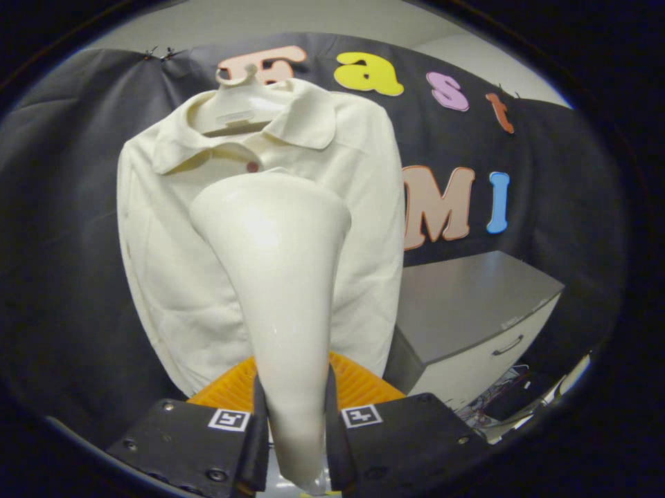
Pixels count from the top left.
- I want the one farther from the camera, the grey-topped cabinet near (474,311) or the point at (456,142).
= point at (456,142)
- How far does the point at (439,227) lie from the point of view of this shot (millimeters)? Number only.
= 705
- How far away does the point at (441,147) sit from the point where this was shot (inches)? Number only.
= 24.0
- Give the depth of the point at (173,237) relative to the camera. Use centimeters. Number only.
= 21.2
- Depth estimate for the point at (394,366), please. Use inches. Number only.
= 13.1
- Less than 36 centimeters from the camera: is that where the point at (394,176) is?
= Yes.
